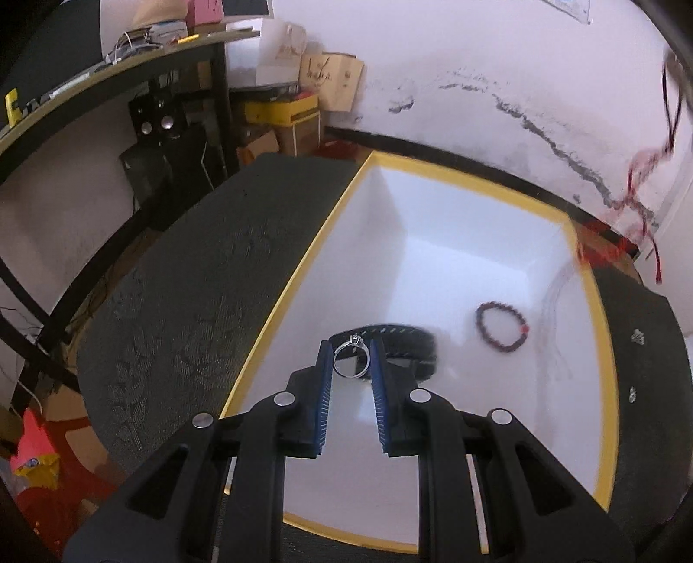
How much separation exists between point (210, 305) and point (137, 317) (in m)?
0.10

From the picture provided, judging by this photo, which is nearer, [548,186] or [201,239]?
[201,239]

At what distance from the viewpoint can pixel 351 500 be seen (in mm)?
152

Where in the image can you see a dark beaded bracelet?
(502, 327)

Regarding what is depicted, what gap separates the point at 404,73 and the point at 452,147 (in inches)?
20.04

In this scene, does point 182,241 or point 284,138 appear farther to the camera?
point 284,138

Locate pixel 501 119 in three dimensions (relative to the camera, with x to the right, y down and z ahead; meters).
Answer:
(0.843, -0.877, 1.075)

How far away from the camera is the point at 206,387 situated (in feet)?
0.66

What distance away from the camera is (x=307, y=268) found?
166 millimetres

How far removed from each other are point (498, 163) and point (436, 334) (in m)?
1.49

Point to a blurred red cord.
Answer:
[640,182]

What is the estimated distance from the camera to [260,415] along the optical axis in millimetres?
70

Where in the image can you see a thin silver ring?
(352, 358)

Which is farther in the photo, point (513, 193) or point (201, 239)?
point (201, 239)

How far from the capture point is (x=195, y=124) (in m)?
0.73

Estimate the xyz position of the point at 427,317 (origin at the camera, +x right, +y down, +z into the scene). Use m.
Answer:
(0.081, 0.037, 0.259)

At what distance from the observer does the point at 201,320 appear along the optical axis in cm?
24.4

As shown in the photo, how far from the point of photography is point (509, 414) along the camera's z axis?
64 mm

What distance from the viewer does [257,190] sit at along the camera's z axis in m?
0.39

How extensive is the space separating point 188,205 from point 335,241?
88.1 cm
